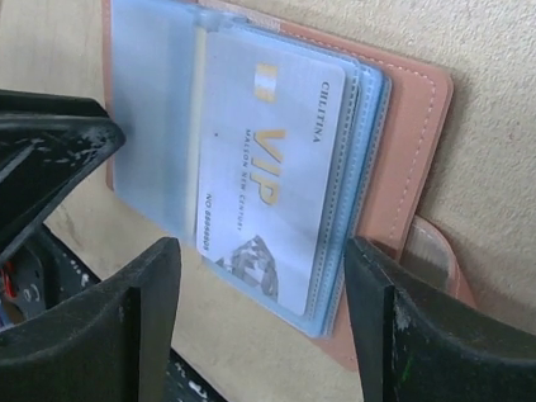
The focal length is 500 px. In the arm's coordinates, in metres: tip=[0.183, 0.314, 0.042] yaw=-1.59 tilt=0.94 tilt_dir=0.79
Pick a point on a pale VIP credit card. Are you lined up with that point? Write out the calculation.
Pale VIP credit card: at (273, 102)
Going straight down, the gripper lands at: (297, 232)
Error right in the image: about -0.008 m
Error up in the image: about 0.041 m
Image right, in the arm's axes = (cos(yaw), sin(yaw)) = (cos(-1.59), sin(-1.59)) = (-0.019, -1.000)
Image up, in the arm's axes = (-sin(yaw), cos(yaw)) = (1.000, -0.019)
Move = error right * image right + error up * image up = -0.008 * (-0.019, -1.000) + 0.041 * (1.000, -0.019) = (0.041, 0.007) m
Target = tip + move = (0.183, 0.314) + (0.041, 0.007) = (0.224, 0.321) m
Distance to move = sqrt(0.041^2 + 0.007^2) = 0.042 m
Lined up (within 0.02 m)? 0.042 >= 0.02, so no
